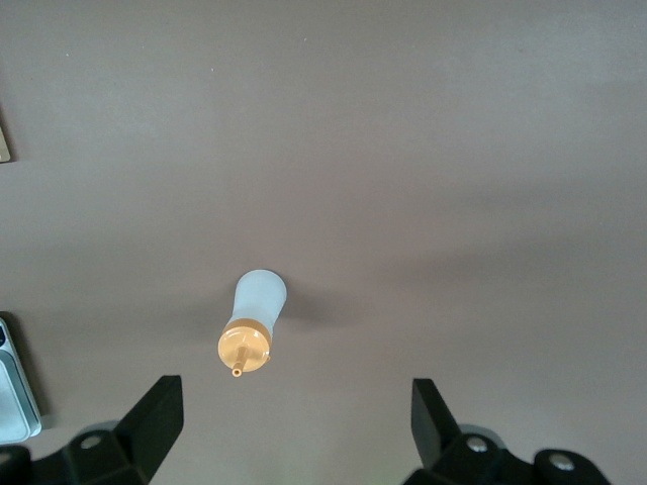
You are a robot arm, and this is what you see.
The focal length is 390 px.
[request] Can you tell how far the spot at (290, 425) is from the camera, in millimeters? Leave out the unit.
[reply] 615
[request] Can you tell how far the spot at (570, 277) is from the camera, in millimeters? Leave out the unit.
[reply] 551
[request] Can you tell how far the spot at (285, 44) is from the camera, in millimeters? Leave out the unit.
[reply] 470
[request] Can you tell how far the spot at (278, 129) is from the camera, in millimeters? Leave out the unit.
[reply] 496
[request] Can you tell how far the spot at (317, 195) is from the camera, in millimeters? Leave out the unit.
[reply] 518
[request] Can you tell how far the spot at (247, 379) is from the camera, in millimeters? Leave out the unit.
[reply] 592
